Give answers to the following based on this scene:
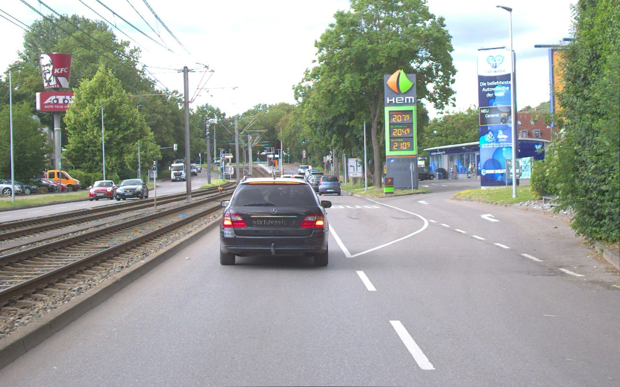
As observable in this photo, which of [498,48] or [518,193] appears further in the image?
[498,48]

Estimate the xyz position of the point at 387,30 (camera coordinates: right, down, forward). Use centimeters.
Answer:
(542, -1078, 7519)

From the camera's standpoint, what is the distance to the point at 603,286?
15386 mm

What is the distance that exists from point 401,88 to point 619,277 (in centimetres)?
5594

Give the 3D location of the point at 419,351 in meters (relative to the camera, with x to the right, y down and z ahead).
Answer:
(0.97, 1.40, 9.65)

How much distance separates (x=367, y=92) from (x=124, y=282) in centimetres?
6348

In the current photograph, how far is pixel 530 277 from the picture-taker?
16.8 m

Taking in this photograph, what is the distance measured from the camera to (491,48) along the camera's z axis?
5919cm

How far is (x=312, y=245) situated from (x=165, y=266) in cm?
263

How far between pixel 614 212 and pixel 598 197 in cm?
43

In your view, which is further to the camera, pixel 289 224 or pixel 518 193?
pixel 518 193

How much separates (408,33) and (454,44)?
314cm

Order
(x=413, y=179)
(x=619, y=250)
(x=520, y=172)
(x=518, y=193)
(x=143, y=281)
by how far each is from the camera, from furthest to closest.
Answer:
(x=413, y=179)
(x=520, y=172)
(x=518, y=193)
(x=619, y=250)
(x=143, y=281)

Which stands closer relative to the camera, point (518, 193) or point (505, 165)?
point (518, 193)

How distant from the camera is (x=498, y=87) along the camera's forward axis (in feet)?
195

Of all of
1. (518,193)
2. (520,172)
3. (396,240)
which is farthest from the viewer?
(520,172)

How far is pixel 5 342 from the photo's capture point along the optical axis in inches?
365

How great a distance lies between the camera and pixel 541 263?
762 inches

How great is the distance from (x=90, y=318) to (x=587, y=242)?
14508 millimetres

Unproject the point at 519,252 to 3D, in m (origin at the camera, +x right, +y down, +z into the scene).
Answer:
(4.16, 1.23, 21.74)

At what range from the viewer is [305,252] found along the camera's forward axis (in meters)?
16.8

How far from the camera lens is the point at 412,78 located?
71.8m

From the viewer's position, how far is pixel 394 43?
238 feet
